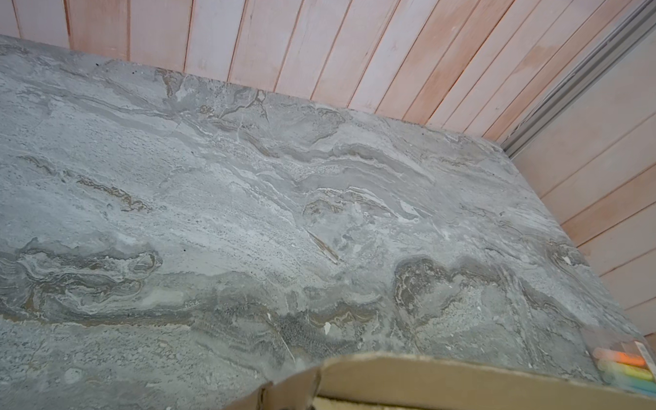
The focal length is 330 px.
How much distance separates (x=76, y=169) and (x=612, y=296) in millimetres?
931

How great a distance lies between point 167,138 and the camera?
1.255 ft

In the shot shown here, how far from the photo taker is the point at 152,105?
403mm

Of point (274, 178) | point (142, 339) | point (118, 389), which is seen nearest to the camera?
point (118, 389)

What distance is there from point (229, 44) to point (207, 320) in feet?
1.213

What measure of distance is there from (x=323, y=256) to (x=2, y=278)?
0.948 feet

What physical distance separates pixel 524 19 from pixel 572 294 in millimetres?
450

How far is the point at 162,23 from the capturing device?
42.7cm

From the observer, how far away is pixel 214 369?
254 mm

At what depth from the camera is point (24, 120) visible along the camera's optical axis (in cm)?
31.0

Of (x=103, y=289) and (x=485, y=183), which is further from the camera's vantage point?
(x=485, y=183)

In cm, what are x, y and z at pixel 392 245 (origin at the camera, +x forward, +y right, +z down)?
(45.1, 8.4, 5.3)

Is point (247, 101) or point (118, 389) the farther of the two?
point (247, 101)

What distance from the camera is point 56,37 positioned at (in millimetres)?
392

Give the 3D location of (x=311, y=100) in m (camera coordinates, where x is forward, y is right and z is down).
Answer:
(0.581, -0.032, -0.164)

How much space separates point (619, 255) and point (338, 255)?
64.4cm

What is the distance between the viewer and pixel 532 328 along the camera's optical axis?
0.484 m

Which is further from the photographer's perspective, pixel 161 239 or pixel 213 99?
pixel 213 99

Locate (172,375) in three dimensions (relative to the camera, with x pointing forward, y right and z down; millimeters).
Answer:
(237, -122, 125)

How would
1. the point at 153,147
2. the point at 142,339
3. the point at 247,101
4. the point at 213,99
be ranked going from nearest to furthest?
the point at 142,339
the point at 153,147
the point at 213,99
the point at 247,101

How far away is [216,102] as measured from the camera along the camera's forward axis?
46.4cm

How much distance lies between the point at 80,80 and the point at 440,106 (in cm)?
62.3

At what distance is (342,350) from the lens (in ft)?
1.048
